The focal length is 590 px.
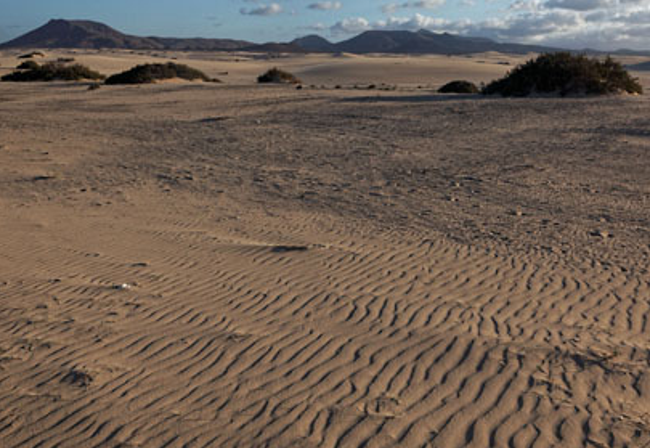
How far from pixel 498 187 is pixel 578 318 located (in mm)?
4700

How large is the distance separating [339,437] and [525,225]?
15.4ft

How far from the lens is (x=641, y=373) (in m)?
4.01

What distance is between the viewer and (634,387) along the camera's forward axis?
12.6ft

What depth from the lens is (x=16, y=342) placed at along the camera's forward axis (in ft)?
16.3

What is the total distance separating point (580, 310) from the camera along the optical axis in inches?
198

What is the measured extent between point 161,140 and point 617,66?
1637 cm

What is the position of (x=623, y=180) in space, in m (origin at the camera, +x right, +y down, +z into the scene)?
(4.86, -0.70, 9.30)

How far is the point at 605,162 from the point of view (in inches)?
415

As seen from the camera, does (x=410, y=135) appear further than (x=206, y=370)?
Yes

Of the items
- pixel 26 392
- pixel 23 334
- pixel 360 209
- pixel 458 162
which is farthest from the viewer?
pixel 458 162

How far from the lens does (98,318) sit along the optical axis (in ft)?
17.6

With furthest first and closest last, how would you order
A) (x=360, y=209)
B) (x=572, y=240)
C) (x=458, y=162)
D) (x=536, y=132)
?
(x=536, y=132) → (x=458, y=162) → (x=360, y=209) → (x=572, y=240)

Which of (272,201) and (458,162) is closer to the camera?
(272,201)

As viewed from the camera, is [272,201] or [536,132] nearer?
[272,201]

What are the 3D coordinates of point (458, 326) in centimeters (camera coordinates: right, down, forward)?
(110, 84, 488)

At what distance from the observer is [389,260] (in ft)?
21.3

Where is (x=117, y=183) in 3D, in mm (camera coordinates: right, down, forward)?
(-3554, -707, 10555)

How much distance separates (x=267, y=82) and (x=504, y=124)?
63.0ft

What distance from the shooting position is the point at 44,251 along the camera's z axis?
7.20 meters

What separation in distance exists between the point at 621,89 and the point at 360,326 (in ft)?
63.9

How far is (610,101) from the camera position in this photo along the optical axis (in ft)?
58.4

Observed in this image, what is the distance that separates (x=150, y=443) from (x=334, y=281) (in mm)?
2681
